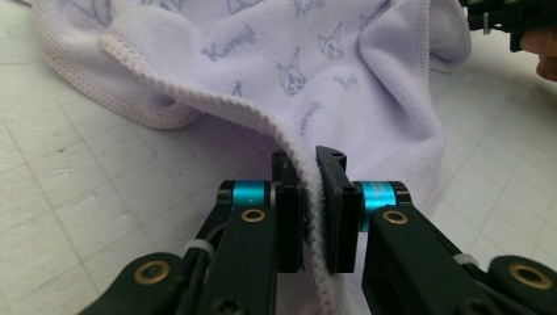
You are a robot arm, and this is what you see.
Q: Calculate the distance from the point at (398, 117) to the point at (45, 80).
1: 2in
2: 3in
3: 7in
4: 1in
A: 3
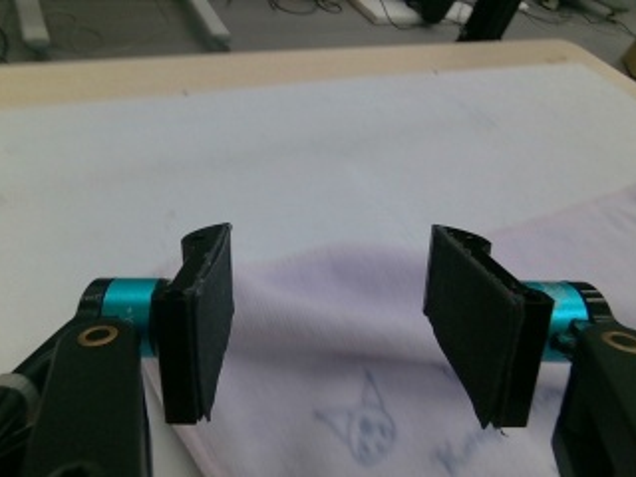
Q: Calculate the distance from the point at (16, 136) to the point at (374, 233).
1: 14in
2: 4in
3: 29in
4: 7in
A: 4
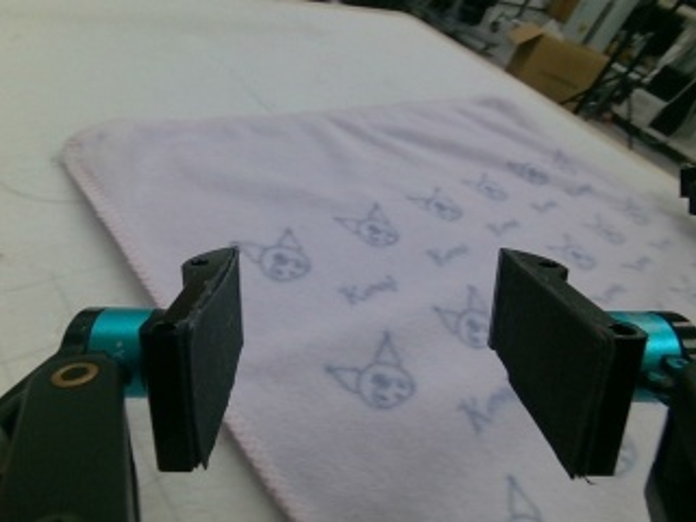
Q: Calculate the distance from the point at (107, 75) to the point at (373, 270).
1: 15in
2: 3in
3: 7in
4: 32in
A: 3
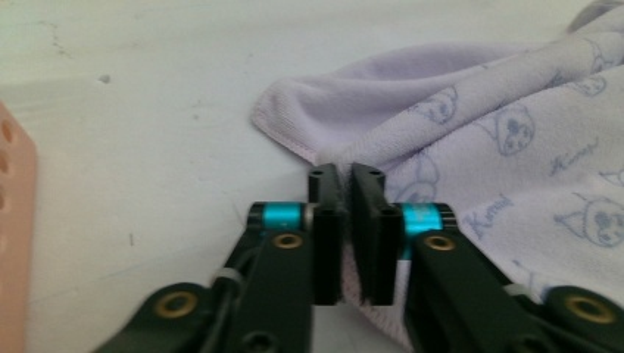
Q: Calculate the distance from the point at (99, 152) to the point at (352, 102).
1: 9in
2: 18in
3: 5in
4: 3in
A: 3
